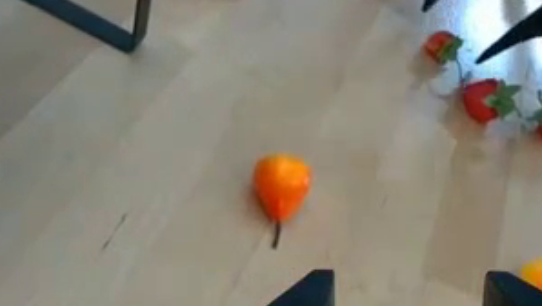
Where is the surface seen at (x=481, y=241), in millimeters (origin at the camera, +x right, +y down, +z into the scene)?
(138, 58, 369)

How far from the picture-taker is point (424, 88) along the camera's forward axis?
448mm

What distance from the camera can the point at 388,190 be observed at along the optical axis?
1.222 feet

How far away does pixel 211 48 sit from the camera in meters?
0.40

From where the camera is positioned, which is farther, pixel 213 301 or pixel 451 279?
pixel 451 279

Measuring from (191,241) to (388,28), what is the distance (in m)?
0.26

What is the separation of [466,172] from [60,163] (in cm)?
26.0

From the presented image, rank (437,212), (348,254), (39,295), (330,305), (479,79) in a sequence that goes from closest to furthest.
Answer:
(330,305)
(39,295)
(348,254)
(437,212)
(479,79)

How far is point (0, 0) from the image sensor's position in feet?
1.23

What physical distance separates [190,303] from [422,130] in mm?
216

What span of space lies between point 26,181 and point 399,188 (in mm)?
215

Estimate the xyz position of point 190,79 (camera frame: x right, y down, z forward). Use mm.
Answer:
(-49, -45, 382)

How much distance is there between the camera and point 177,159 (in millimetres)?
342

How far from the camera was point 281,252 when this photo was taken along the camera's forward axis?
32.3cm

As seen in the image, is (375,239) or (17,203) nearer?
(17,203)

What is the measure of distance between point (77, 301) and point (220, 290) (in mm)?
66

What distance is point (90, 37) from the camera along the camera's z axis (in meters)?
0.38

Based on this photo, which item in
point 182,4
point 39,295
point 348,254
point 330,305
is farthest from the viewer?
point 182,4

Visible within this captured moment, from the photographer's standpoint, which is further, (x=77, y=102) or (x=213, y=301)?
(x=77, y=102)

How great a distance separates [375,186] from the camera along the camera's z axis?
1.219 feet

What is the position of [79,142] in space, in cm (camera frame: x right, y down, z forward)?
(-10.0, -0.5, 33.0)

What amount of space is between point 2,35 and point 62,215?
12.3 cm

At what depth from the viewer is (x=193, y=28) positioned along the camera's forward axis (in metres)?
0.41
